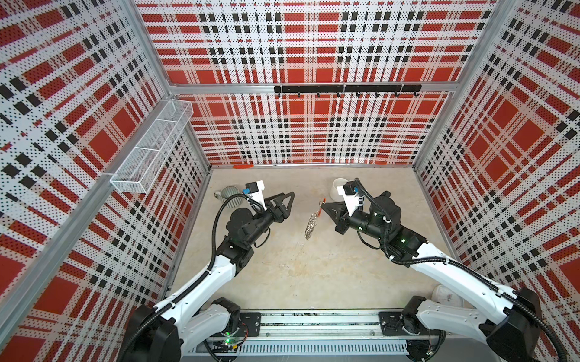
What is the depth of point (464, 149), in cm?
91.7
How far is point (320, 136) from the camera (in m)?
1.164
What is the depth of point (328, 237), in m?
0.970
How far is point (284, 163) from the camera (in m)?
1.304
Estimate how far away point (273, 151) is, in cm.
124.5
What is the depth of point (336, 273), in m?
0.866
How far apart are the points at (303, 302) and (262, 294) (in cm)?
15.4
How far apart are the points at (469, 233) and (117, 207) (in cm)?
126.7
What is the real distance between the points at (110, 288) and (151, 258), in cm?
18.2
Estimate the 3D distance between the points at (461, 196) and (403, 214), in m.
0.241
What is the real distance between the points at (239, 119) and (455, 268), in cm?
100.1
